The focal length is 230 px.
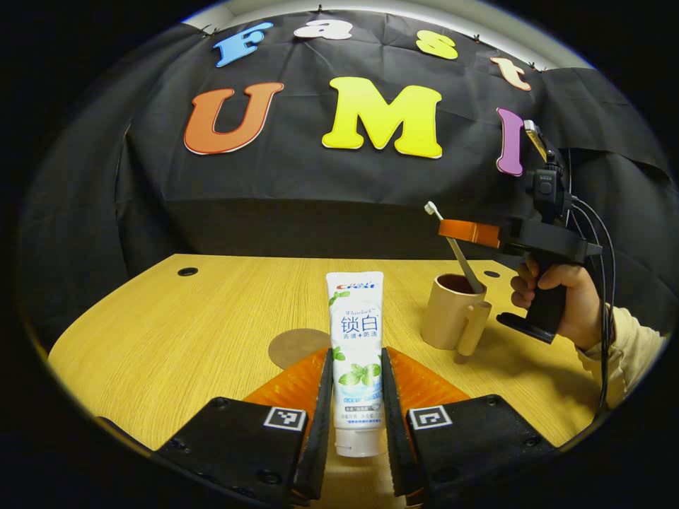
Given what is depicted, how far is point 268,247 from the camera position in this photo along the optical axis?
566 millimetres

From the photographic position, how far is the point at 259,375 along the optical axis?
0.193m

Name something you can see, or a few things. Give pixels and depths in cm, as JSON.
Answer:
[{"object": "desk", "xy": [191, 333], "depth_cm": 23.9}, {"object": "cup", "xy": [450, 311], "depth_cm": 22.3}, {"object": "toothpaste", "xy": [355, 339], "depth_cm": 11.7}, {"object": "coaster", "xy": [295, 347], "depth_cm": 24.8}]

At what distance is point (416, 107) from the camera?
495mm

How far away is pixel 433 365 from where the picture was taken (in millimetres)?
215

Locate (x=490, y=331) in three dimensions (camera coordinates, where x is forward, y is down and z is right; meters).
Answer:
(0.277, 0.138, 0.234)

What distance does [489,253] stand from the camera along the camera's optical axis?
0.636 m

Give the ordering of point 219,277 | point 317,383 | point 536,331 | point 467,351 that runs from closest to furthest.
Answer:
point 317,383, point 536,331, point 467,351, point 219,277

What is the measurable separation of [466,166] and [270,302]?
0.648 meters

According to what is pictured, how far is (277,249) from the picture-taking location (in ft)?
1.876

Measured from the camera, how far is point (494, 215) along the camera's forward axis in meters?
0.592

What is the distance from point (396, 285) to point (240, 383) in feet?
1.162

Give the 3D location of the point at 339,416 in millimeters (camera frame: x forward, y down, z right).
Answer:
(93, 100, -3)

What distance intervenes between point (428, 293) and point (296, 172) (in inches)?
17.17

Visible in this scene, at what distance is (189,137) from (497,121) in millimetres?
950

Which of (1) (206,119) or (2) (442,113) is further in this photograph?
(2) (442,113)

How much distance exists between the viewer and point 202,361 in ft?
0.642

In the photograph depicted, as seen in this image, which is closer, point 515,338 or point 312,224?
point 515,338
